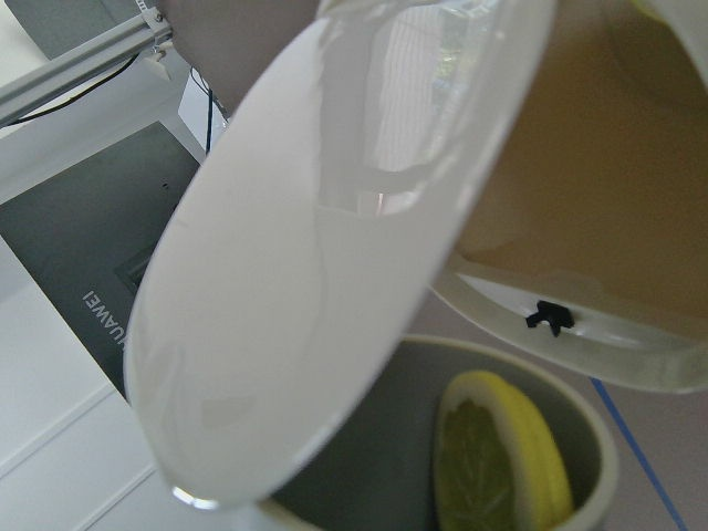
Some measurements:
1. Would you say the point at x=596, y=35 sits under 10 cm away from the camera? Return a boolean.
False
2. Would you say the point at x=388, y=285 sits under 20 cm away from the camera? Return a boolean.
True
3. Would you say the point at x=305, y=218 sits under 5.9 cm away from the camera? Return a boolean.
False
